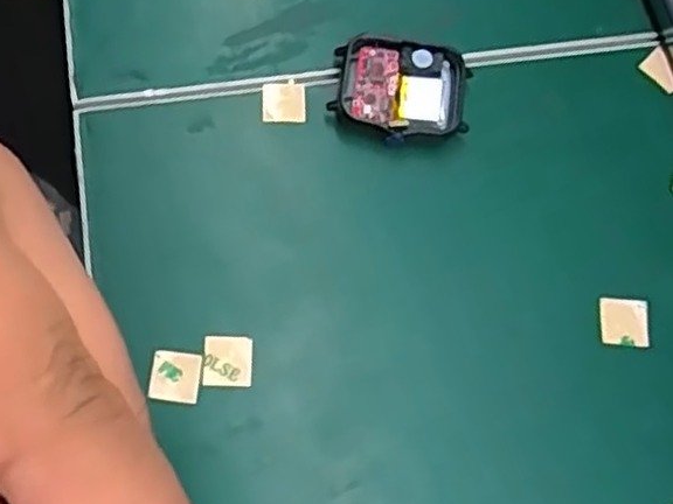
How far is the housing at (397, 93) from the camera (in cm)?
28.0
